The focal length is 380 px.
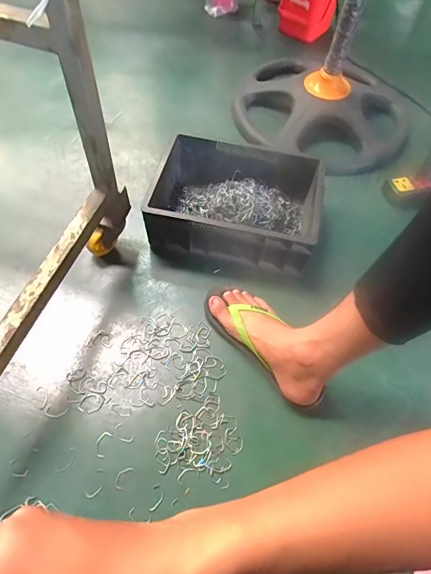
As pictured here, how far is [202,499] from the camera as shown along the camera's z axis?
0.570m

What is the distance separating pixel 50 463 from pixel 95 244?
1.311ft

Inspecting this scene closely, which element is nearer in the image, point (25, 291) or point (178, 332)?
point (25, 291)

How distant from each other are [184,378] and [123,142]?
0.618 metres

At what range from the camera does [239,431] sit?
0.620m

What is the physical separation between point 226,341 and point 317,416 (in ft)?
0.665

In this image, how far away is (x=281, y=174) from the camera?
84.4cm

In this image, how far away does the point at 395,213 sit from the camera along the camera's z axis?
0.883 meters

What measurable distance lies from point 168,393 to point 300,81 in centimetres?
87.7

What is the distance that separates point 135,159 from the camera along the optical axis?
0.930m

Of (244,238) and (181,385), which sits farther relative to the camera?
(244,238)

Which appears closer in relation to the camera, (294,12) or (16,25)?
(16,25)

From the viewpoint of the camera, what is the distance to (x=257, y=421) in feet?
2.067

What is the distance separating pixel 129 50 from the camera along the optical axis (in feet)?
4.108

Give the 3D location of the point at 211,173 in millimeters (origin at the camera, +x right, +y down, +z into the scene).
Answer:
(-9, -268, 889)

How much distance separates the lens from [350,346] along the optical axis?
20.20 inches

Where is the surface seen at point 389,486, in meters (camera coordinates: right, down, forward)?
(0.113, 0.130, 0.245)

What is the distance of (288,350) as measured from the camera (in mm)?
583

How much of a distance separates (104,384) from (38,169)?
567 mm

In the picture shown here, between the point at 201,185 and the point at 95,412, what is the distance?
560 millimetres

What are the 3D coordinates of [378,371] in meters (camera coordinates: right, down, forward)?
(0.299, 0.155, 0.691)

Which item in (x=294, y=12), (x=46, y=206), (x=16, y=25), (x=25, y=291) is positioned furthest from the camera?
(x=294, y=12)

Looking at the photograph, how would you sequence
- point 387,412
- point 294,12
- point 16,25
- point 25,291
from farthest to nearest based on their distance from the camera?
point 294,12 → point 387,412 → point 25,291 → point 16,25
